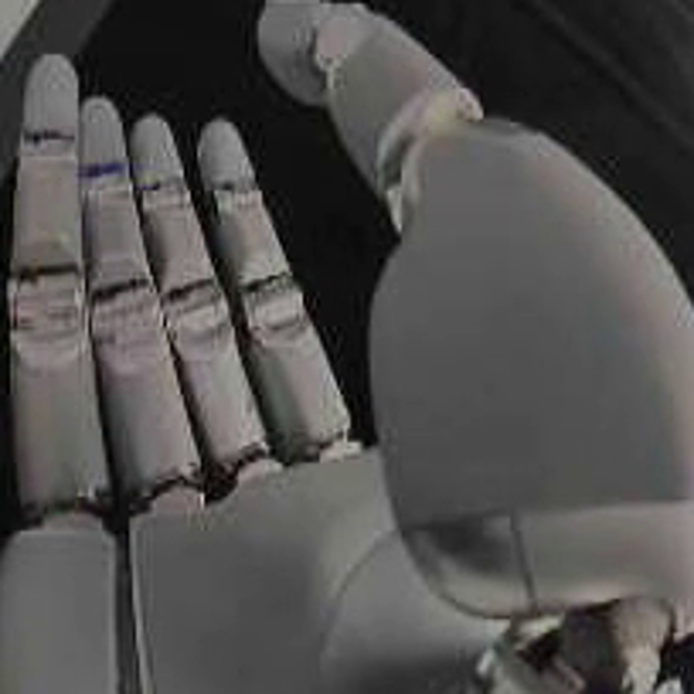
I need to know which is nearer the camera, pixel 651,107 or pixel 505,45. pixel 505,45
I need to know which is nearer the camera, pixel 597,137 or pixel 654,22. pixel 597,137
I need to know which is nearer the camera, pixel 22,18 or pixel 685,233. pixel 22,18
